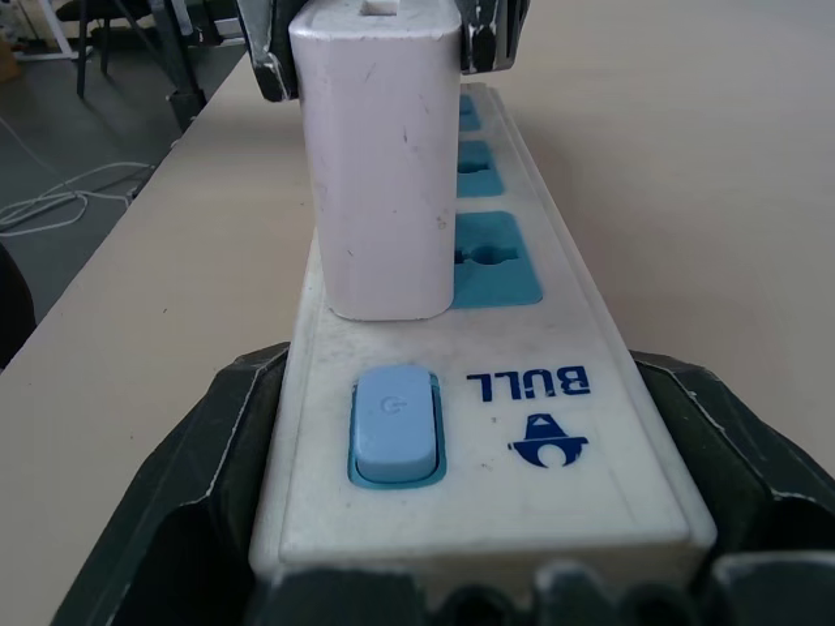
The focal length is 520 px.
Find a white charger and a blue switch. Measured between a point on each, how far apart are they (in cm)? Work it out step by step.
White charger: pixel (379, 157), depth ≈ 7.2 cm
Blue switch: pixel (393, 420), depth ≈ 6.9 cm
Gap across the image ≈ 3.6 cm
Depth gap = 7.2 - 6.9 = 0.3 cm
Straight-line distance = √(gap across the image² + depth gap²) = √(3.6² + 0.3²) = 3.6 cm
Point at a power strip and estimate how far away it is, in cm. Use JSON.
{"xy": [523, 431], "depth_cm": 7.0}
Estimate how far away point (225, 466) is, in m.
0.062
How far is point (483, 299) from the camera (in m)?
0.090
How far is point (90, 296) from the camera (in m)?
0.165
